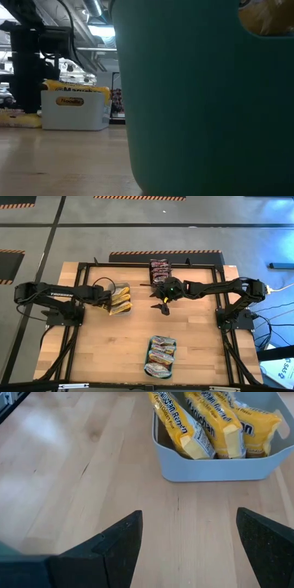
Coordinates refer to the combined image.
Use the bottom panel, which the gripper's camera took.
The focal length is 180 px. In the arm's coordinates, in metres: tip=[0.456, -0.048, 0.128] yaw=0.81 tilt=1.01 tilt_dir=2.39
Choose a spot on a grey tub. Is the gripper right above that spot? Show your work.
Grey tub: at (225, 468)
Where the gripper would land: (181, 570)
Error right in the picture ~ 0.064 m
Error up in the picture ~ 0.122 m
Picture right, in the arm's axes = (cos(yaw), sin(yaw)) = (cos(0.81), sin(0.81)) = (0.689, 0.724)
Picture up, in the arm's axes = (-sin(yaw), cos(yaw)) = (-0.724, 0.689)
Move = error right * picture right + error up * picture up = 0.064 * (0.689, 0.724) + 0.122 * (-0.724, 0.689) = (-0.044, 0.130) m
Target = tip + move = (0.456, -0.048) + (-0.044, 0.130) = (0.412, 0.082) m
Length of the move = sqrt((-0.044)**2 + 0.130**2) = 0.137 m
Lined up (within 0.02 m)? 0.137 >= 0.02, so no
